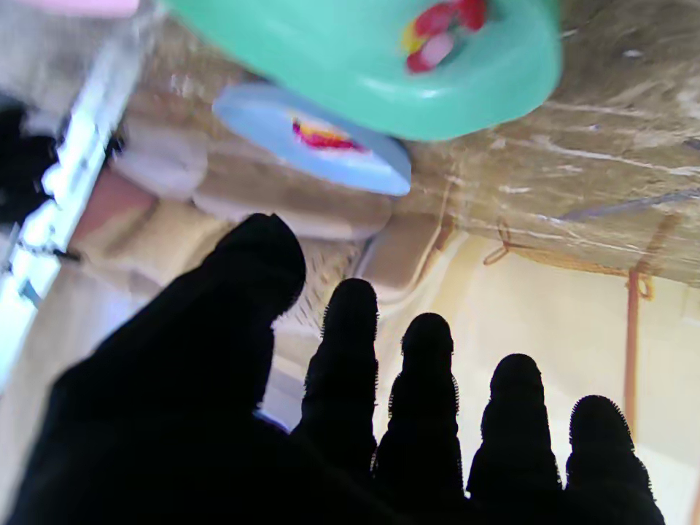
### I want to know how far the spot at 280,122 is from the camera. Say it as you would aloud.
Thirty centimetres.

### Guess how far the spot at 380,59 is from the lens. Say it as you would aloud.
Seventeen centimetres.

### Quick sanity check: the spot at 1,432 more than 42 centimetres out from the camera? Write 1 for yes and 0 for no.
1

